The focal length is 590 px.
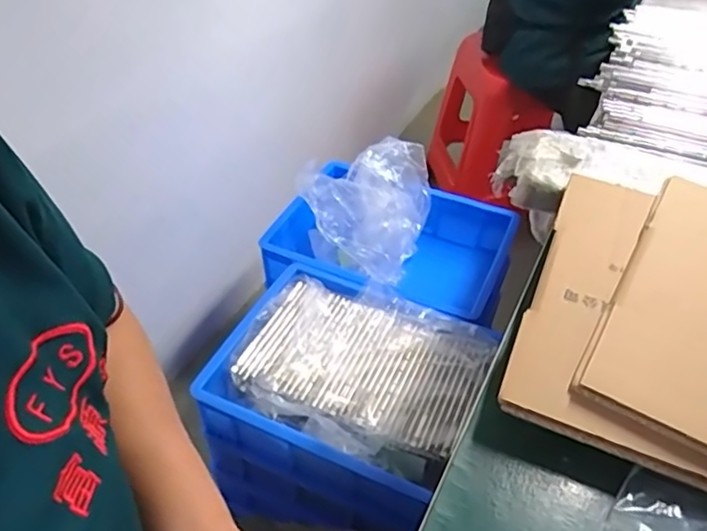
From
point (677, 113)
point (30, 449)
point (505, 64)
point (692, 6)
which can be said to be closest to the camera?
point (30, 449)

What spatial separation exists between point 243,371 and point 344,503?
0.238 metres

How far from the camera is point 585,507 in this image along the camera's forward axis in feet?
1.254

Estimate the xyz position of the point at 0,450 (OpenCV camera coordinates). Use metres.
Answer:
(-0.113, 0.059, 0.189)

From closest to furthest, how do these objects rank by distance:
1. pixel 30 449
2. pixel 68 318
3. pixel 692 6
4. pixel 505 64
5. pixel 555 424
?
pixel 30 449 → pixel 68 318 → pixel 555 424 → pixel 692 6 → pixel 505 64

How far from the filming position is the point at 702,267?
489mm

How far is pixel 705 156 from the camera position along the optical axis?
64.2 cm

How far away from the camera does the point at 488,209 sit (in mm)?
1198

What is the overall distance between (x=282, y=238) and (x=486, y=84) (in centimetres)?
71.2

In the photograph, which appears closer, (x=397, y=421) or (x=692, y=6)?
(x=397, y=421)

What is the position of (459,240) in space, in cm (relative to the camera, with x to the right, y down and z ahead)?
(22.5, -5.3, 126.2)

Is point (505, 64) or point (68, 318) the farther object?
point (505, 64)

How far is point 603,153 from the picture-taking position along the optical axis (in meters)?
0.645

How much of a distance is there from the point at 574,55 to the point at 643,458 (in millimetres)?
1116

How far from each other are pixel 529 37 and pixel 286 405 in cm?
102.5

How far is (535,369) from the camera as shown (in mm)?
425

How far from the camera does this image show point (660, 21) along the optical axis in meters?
1.077

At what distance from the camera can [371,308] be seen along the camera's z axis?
970 millimetres

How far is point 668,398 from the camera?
0.392 meters

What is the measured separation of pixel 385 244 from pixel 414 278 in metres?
0.270

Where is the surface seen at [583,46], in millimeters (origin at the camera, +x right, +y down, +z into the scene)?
(494, -469, 1271)

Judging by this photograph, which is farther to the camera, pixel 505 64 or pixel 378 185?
pixel 505 64

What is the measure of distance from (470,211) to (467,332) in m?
0.376
